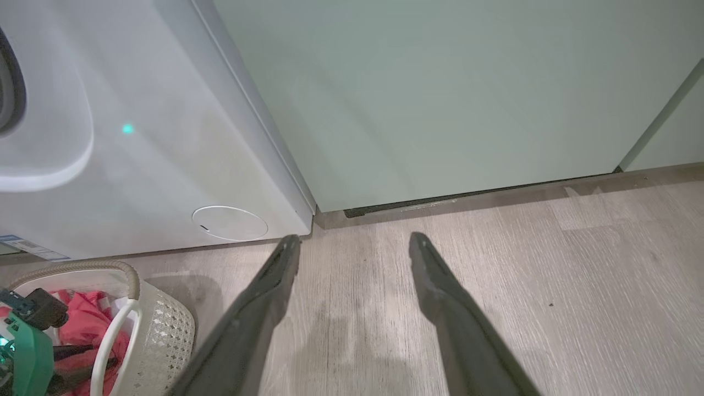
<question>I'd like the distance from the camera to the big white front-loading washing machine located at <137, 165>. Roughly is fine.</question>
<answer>30 cm.</answer>
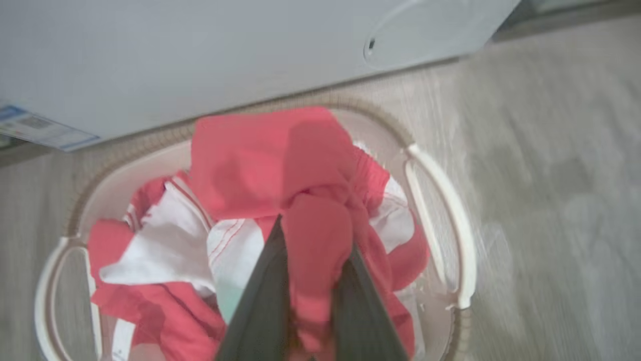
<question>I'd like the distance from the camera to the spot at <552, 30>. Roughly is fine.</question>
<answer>37 cm.</answer>
